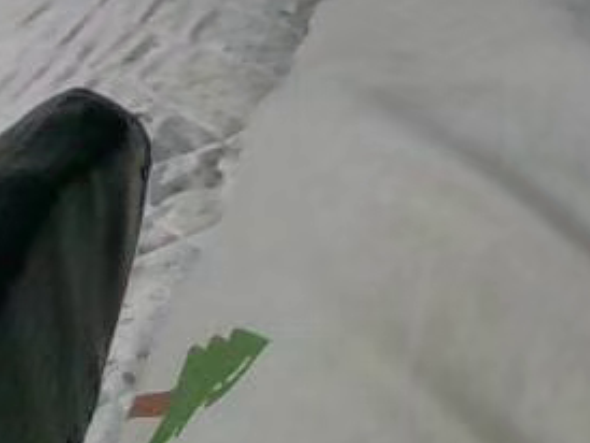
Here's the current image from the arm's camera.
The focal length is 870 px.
(1) Is it the case that the point at column 104, row 143 lies farther from the camera than the point at column 464, row 274? (Y/N)
Solution: N
(2) Camera distance of the point at column 246, row 386? A rough figure will do. Say it as you would aloud.
Solution: two hundred forty-six millimetres
(3) Camera-to-point at column 5, row 153 range? A rough figure will do. Say it as you would aloud.
Solution: eighty-two millimetres
(4) Q: distance between the point at column 104, row 143 and the point at column 464, row 349? A rough figure will do. Say it as you would aloud.
Solution: one hundred forty-two millimetres
(5) Tell me which of the point at column 464, row 349 and the point at column 166, row 123 sits nearer to the lens.
Solution: the point at column 464, row 349
(6) How far away from the viewer does the point at column 511, row 39 sit? A rough figure will do. Say it as you would aloud.
Solution: three hundred seventeen millimetres
